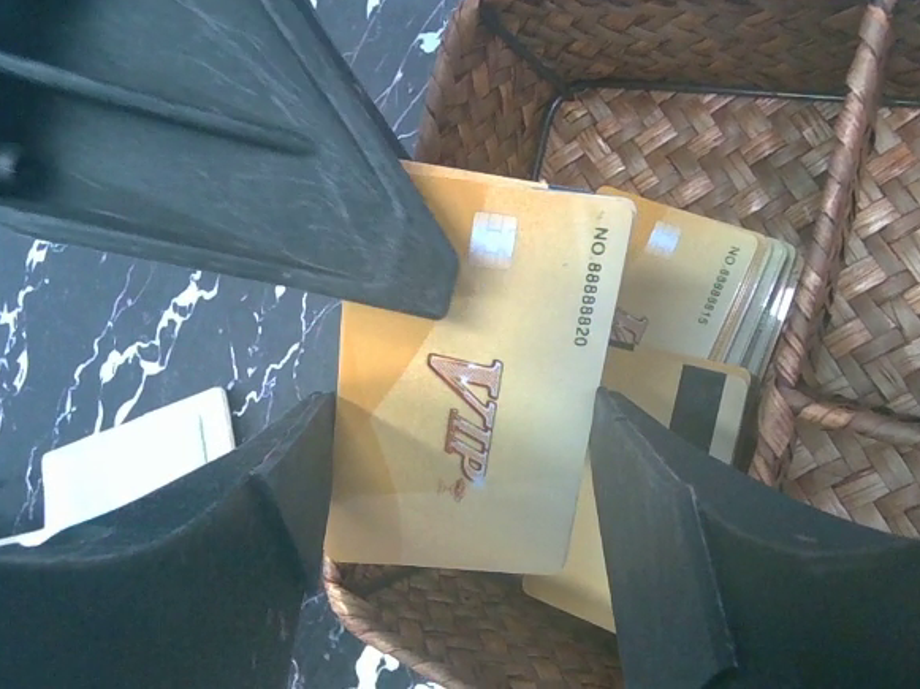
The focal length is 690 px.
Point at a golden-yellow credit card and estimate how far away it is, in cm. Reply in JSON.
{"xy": [694, 257], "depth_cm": 20.9}
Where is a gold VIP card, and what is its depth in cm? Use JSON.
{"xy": [466, 388], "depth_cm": 14.0}
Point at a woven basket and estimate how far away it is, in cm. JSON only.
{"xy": [689, 91], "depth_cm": 23.8}
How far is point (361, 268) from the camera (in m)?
0.121
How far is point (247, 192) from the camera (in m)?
0.114
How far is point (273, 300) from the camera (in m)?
0.326
